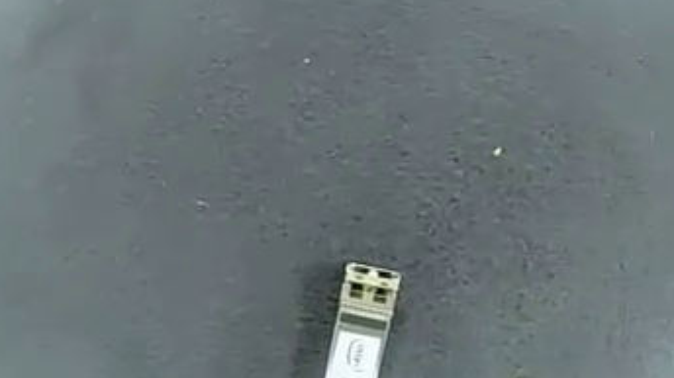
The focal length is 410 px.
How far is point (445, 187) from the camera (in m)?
0.111
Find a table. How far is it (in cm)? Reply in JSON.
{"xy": [477, 6], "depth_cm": 11.0}
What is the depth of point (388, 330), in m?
0.112
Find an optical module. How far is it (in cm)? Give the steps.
Pixel: (357, 365)
Edges: (328, 358), (380, 369)
Apparent size = √((380 − 328)² + (369 − 358)²) = 53 px
True size ≈ 1.4 cm
Distance from the camera = focal length × true size / apparent size = 410 × 1.4 / 53 = 10.8 cm
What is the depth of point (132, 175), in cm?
12.0
